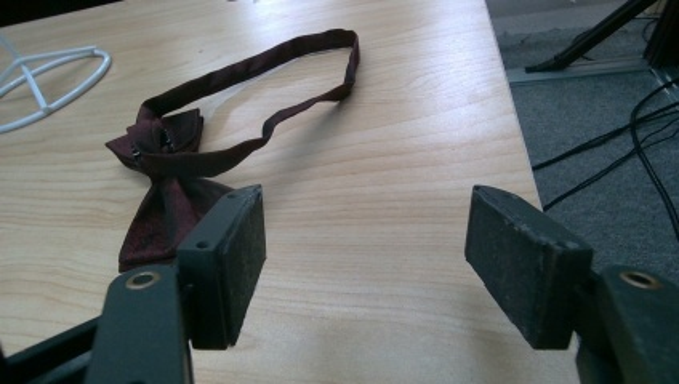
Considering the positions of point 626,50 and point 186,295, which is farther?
point 626,50

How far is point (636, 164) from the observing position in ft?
3.015

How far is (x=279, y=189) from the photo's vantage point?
17.4cm

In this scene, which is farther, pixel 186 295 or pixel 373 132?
pixel 373 132

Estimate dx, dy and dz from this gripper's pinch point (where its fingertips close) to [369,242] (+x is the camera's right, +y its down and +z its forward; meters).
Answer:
(0.003, 0.014, 0.029)

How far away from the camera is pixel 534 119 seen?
112.6 centimetres

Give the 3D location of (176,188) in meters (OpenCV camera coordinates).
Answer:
(-0.083, -0.002, 0.177)

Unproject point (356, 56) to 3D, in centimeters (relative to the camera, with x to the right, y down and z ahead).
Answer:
(1.2, -9.1, 23.5)

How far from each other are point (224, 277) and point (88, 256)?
150mm

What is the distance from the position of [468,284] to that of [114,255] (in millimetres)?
165

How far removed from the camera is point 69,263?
17.6 cm

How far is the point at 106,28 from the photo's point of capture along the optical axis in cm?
46.1

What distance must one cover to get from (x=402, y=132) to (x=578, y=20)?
1749mm

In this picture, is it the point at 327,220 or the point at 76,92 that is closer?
the point at 327,220

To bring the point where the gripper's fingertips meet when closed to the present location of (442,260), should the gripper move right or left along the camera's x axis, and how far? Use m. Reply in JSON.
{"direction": "right", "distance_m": 0.030}

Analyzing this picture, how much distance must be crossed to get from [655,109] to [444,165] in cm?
125.6

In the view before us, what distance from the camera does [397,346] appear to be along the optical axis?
0.370ft

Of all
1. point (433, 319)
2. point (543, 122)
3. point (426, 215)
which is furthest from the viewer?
point (543, 122)

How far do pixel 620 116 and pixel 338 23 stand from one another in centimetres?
113.4

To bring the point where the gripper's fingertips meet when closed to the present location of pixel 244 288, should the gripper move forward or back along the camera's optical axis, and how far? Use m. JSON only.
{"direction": "back", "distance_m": 0.032}

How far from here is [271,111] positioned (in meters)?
0.225

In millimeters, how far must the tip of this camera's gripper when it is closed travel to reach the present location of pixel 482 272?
39

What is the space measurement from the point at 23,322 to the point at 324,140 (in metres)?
0.165

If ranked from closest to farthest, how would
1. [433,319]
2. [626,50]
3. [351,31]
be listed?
[433,319]
[351,31]
[626,50]

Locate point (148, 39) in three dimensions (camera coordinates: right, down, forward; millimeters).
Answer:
(-213, -170, 386)

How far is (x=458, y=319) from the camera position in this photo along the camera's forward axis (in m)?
0.114

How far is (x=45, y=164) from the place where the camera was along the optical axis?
0.821ft
